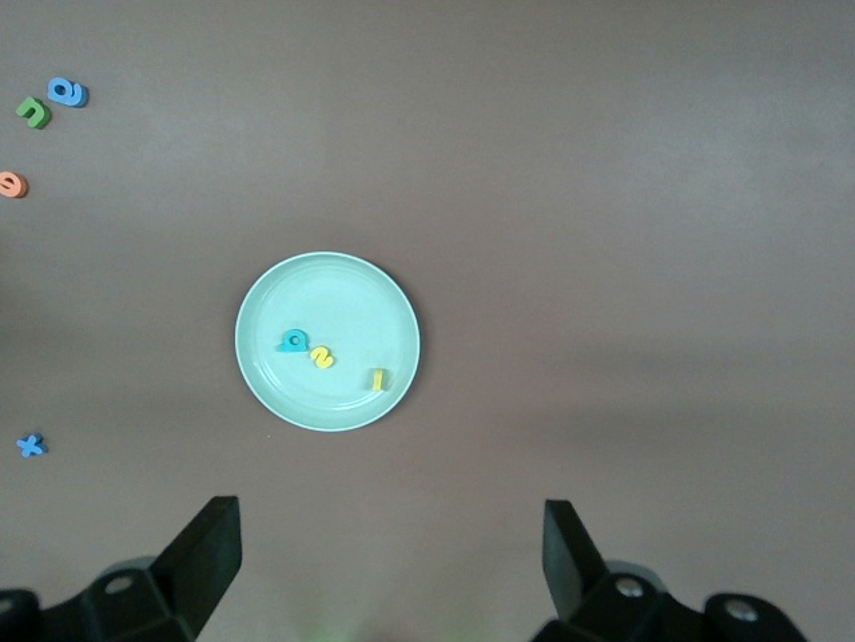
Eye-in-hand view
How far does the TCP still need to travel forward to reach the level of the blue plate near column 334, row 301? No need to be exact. Roughly 0.41 m.
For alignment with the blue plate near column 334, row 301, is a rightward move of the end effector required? Nope.
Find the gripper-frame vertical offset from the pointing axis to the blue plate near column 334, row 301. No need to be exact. 0.04 m up.
